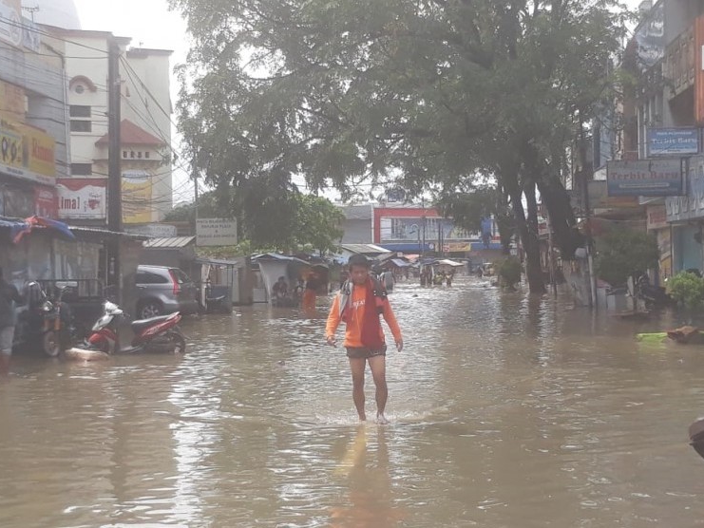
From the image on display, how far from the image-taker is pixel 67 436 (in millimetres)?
8112

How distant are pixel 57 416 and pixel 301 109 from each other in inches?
663

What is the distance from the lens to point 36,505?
5.73 metres

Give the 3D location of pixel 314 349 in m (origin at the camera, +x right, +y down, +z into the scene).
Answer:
(-0.69, 1.60, 16.63)

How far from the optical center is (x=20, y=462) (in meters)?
6.99

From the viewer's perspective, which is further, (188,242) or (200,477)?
(188,242)

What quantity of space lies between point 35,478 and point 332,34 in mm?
16404

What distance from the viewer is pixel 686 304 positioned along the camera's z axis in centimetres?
2048

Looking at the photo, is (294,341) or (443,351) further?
(294,341)

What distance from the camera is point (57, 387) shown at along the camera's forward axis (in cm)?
1150

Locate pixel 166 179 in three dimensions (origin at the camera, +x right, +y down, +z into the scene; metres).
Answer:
(-14.33, -6.51, 69.03)

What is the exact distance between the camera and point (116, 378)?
1246 centimetres

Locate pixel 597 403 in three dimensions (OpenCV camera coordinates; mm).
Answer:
(2636, 1497, 9647)

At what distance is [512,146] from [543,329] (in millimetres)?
4444

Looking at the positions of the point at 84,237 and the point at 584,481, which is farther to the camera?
the point at 84,237

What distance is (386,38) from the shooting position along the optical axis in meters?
21.6

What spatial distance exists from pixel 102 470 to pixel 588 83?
17.0 meters

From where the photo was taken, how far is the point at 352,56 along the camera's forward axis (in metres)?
21.8

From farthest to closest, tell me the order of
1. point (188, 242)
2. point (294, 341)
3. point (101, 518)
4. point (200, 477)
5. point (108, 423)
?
point (188, 242)
point (294, 341)
point (108, 423)
point (200, 477)
point (101, 518)

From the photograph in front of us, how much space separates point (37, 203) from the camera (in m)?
26.2

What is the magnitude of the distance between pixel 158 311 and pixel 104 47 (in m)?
41.9

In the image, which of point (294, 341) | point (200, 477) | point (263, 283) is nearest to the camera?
point (200, 477)

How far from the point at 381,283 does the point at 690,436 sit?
4.12 m
